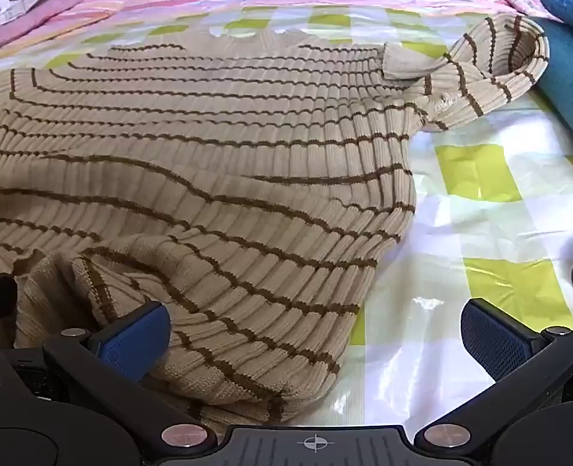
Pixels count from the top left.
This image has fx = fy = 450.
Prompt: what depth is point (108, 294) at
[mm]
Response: Its depth is about 140 mm.

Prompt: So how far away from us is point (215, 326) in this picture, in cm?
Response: 19.8 cm, roughly.

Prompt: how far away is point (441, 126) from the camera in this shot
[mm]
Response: Around 307 mm.

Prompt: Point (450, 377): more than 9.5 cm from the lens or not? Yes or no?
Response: yes

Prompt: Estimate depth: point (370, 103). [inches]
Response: Depth: 12.1 in.

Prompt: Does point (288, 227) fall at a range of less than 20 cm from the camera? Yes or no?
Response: no

